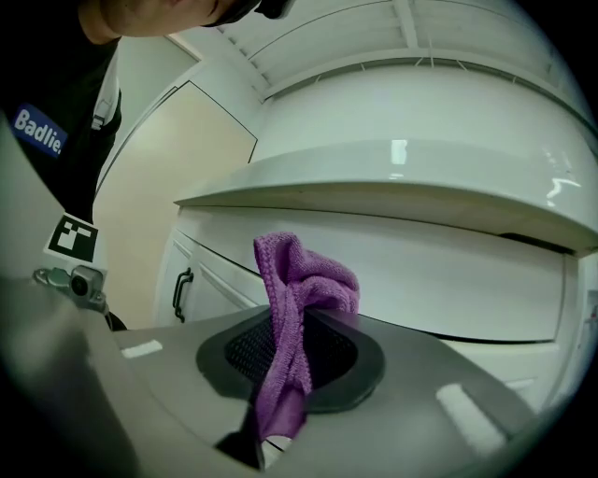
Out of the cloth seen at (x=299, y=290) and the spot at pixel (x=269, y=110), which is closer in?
The cloth seen at (x=299, y=290)
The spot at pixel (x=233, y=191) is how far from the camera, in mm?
189 mm
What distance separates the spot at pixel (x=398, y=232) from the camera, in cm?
11.3 cm
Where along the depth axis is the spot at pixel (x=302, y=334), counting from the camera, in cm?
9.2 cm
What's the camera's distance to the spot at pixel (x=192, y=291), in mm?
259 mm
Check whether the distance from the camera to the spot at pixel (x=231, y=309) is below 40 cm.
Yes
